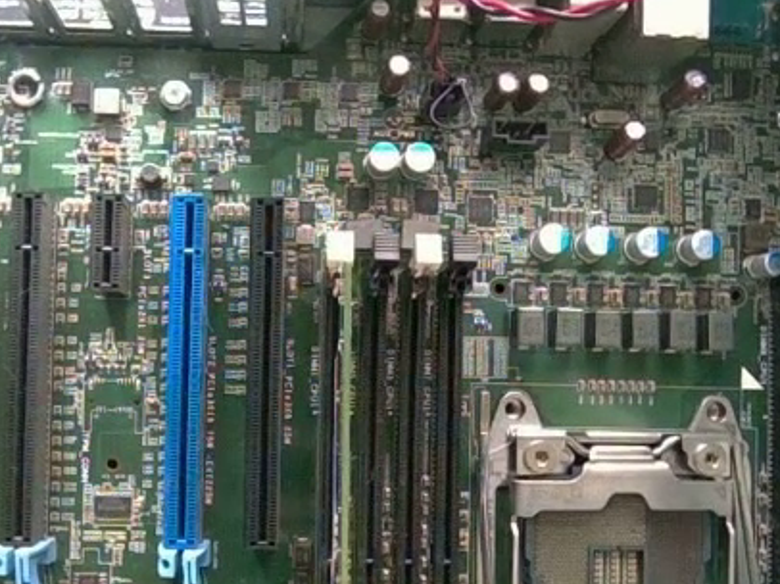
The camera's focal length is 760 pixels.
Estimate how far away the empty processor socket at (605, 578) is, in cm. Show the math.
Real span ≈ 7.1 cm
Opposite edges: (507, 580), (758, 577)
Span in pixels = √((758 − 507)² + (580 − 577)²) = 251 px
Depth = focal length × real span ÷ span in pixels = 760 × 7.1 ÷ 251 = 21.5 cm
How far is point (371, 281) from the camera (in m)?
0.197
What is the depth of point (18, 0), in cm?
18.6
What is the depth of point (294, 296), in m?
0.205
